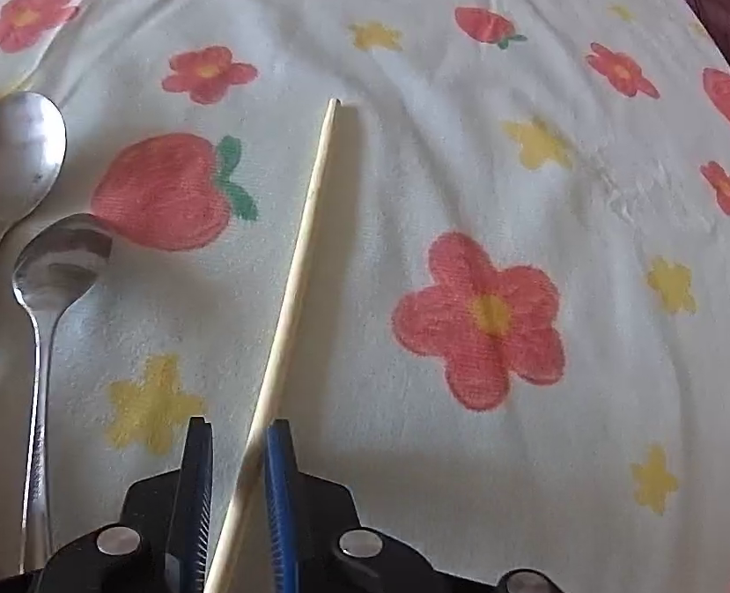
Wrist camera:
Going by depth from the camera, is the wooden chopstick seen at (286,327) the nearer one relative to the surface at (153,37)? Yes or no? Yes
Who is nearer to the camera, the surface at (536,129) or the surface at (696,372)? The surface at (696,372)
